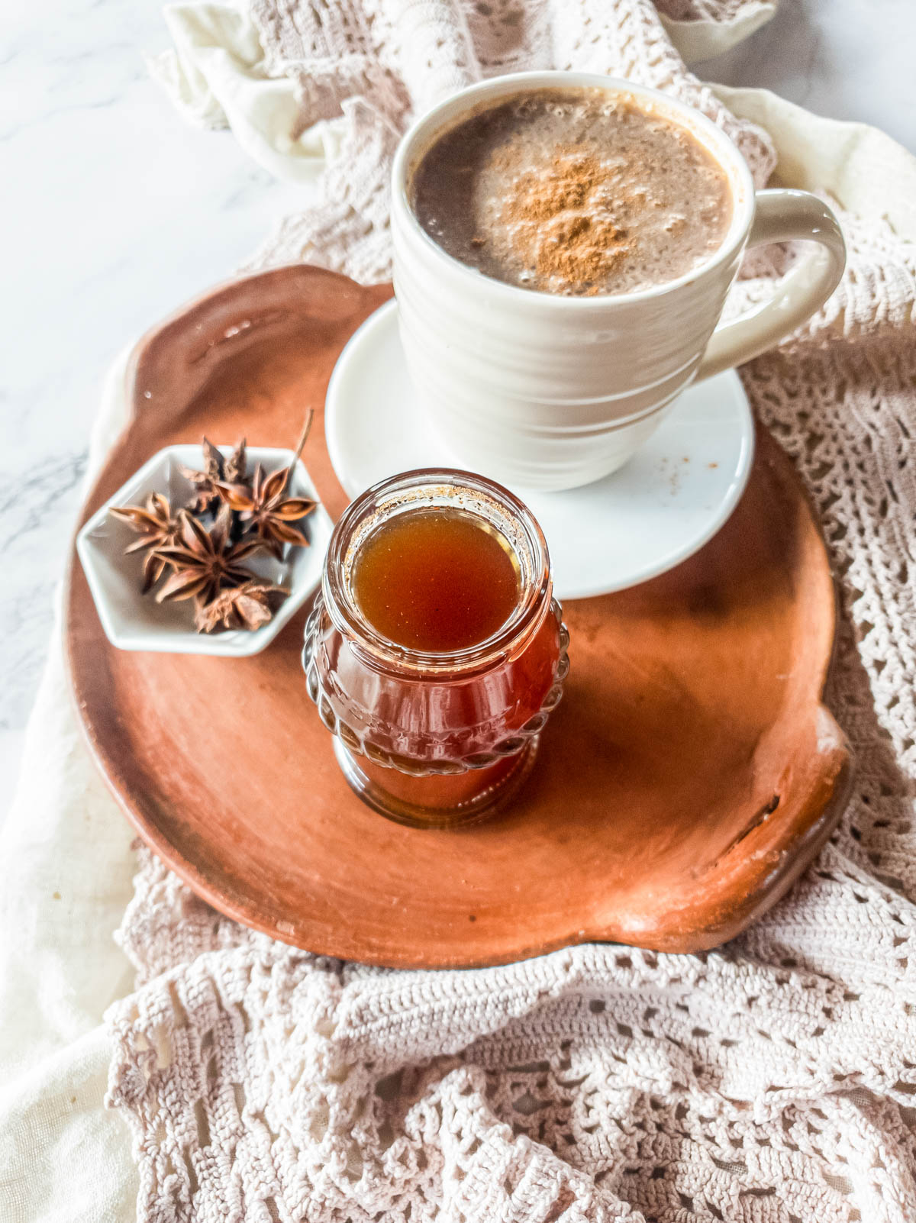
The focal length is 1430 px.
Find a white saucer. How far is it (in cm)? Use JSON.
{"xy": [574, 517], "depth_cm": 46.7}
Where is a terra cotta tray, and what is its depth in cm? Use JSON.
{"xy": [617, 756], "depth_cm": 45.3}
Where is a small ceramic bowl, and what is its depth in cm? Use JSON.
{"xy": [176, 619], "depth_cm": 46.4}
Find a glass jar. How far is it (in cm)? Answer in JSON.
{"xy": [437, 697], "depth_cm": 38.9}
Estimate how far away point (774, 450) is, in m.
0.503
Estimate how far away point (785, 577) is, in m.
0.481
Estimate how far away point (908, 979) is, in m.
0.428
